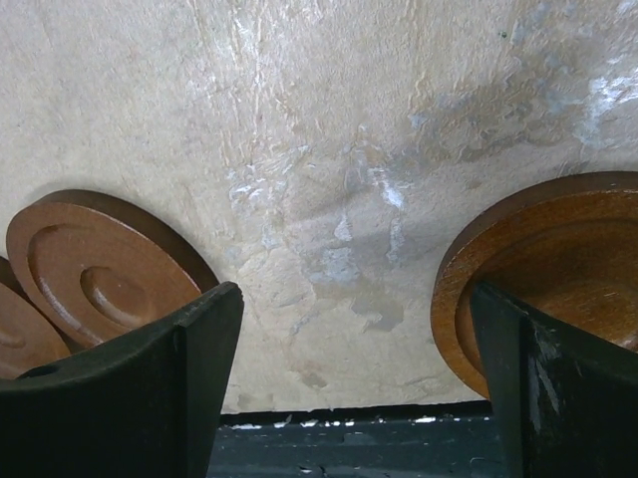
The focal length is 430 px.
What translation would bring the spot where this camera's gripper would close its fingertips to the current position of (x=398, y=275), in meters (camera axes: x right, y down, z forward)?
(0.018, -0.004, 0.016)

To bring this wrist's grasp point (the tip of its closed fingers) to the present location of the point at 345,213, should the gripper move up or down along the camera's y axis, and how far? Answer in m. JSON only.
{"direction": "up", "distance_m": 0.027}

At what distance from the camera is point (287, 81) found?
0.14 meters

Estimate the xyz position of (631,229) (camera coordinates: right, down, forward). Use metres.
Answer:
(0.090, -0.003, 0.116)

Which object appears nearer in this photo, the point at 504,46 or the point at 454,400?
the point at 504,46

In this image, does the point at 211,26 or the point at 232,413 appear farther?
the point at 232,413

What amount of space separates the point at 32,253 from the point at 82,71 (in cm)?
9.9

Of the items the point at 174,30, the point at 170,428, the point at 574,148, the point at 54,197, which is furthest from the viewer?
the point at 54,197

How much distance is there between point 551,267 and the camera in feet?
0.44

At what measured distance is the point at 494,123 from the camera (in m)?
0.12

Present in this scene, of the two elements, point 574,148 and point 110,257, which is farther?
point 110,257

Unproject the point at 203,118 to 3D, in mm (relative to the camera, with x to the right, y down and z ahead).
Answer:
(-39, -41, 153)

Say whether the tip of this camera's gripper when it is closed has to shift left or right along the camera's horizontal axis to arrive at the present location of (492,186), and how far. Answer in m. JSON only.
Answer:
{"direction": "right", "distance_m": 0.042}

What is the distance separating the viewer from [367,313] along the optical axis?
0.595ft

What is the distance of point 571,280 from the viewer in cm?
13.3

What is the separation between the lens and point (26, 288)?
0.756 feet

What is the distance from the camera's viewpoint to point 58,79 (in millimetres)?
164

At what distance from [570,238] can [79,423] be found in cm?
12.9

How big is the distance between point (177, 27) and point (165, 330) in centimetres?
9.3

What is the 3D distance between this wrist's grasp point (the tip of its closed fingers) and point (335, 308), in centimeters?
3.9

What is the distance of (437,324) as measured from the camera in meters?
0.16

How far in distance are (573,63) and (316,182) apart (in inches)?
3.36

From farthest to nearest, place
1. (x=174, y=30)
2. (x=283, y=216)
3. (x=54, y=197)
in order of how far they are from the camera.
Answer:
(x=54, y=197)
(x=283, y=216)
(x=174, y=30)

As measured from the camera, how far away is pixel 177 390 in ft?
0.33

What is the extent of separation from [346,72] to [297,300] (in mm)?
100

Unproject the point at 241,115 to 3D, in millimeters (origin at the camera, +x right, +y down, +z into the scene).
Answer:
(-25, -41, 147)

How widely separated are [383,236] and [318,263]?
3.1cm
